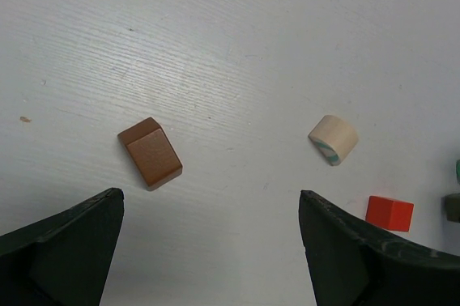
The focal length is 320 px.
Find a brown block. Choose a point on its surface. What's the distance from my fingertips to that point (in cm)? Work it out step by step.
Where the fingertips would meet: pixel (209, 196), depth ≈ 14.9 cm
Brown block: pixel (148, 146), depth ≈ 23.1 cm
Forward = object depth − fingertip depth = 23.1 − 14.9 = 8.2 cm
Right of the fingertips ≈ -4.7 cm
Down from the fingertips ≈ -2.8 cm
Distance = √(forward² + right² + down²) = √(8.2² + (-4.7)² + (-2.8)²) = 9.9 cm
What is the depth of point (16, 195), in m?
0.226
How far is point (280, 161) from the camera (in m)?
0.295
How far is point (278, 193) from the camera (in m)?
0.297
